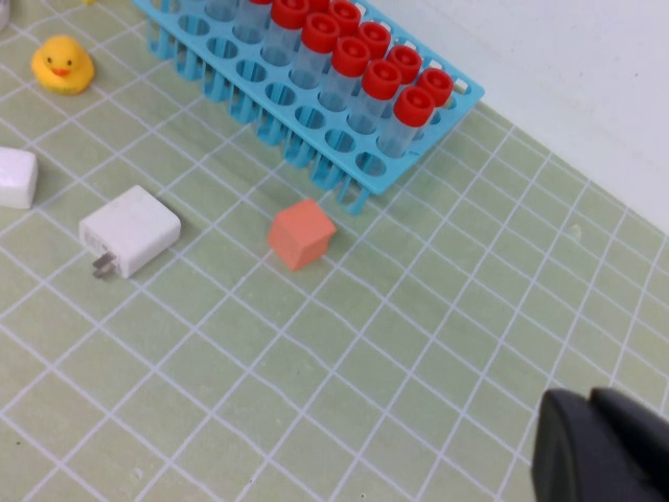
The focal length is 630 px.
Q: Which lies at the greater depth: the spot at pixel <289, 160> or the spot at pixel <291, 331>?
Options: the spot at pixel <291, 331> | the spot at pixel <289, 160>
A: the spot at pixel <289, 160>
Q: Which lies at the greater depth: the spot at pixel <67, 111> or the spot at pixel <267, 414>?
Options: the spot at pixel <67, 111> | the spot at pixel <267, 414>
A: the spot at pixel <67, 111>
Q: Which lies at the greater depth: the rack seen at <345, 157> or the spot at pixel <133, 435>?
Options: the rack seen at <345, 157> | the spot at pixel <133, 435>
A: the rack seen at <345, 157>
